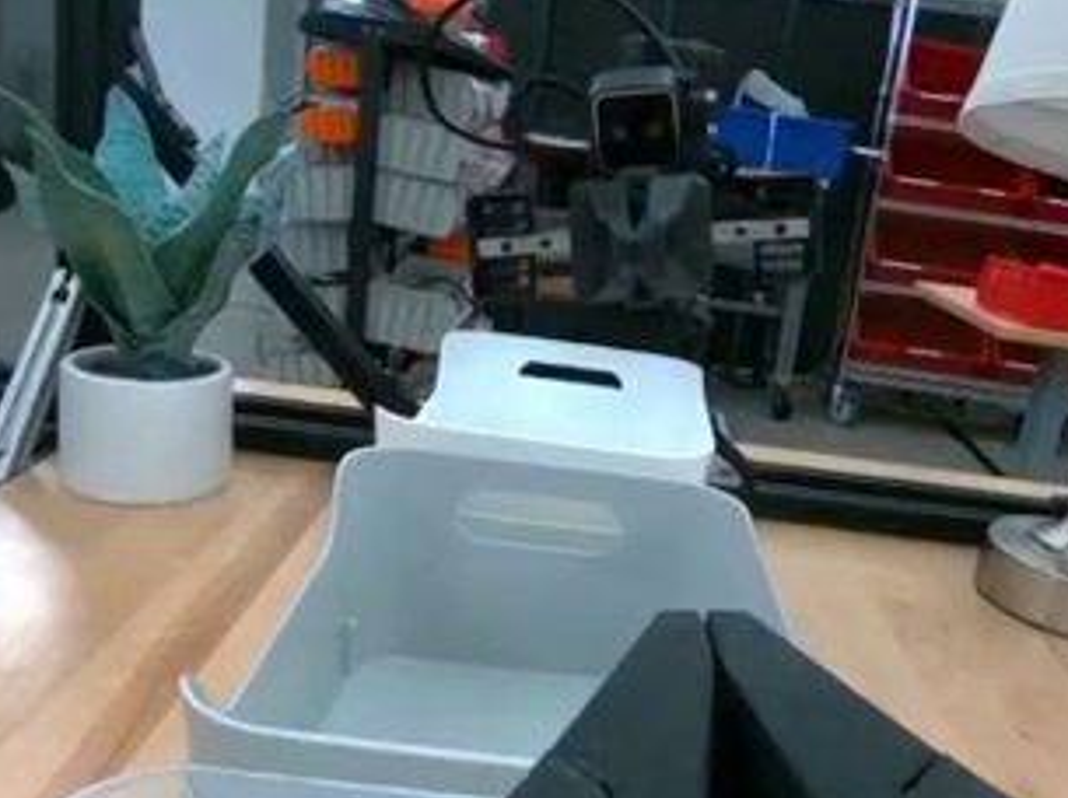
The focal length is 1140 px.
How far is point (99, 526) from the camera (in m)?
0.603
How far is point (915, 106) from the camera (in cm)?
393.7
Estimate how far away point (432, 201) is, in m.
2.511
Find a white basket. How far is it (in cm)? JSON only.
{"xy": [502, 572], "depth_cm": 40.9}
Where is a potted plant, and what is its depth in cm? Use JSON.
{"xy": [152, 239], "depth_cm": 60.0}
